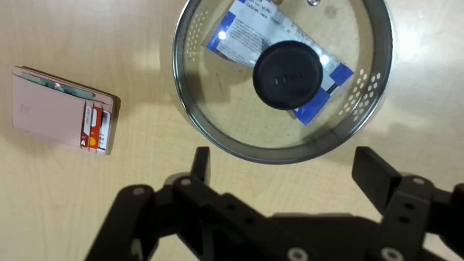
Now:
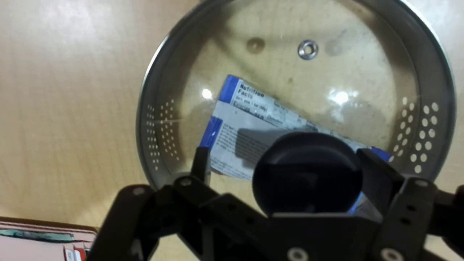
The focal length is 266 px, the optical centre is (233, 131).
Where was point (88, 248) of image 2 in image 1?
[105, 111]
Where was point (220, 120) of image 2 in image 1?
[234, 15]
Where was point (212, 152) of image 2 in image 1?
[222, 40]
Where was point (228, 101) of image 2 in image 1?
[243, 2]
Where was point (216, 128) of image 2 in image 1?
[230, 22]
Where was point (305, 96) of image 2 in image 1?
[299, 12]
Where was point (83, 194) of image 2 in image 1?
[110, 61]
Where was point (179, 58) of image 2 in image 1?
out of view
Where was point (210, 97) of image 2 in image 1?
out of view
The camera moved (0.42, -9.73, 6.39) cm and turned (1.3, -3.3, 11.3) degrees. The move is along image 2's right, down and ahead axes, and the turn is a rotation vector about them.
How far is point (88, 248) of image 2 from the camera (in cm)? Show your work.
Match in image 1: (105, 111)
Lens distortion: small
Corrected for the turn = (105, 111) rotated by (-1.3, 3.3, -11.3) degrees = (123, 141)
Parallax in y = 141 - 248 = -107 px
Pixels from centre = 141 - 131 = 10 px
Depth = (focal length · move down - pixels from centre · move ahead) / parallax = (266 · (-9.73) - 10 · 6.39) / (-107) = (-2588.18 - 63.9) / (-107) = -2652.08 / (-107) = 24.8 cm
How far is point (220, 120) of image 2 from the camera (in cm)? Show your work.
Match in image 1: (234, 15)
Lens distortion: small
Corrected for the turn = (234, 15) rotated by (-1.3, 3.3, -11.3) degrees = (227, 23)
Parallax in y = 23 - 120 = -97 px
Pixels from centre = 23 - 131 = -108 px
Depth = (focal length · move down - pixels from centre · move ahead) / parallax = (266 · (-9.73) - (-108) · 6.39) / (-97) = (-2588.18 - (-690.12)) / (-97) = -1898.06 / (-97) = 19.6 cm
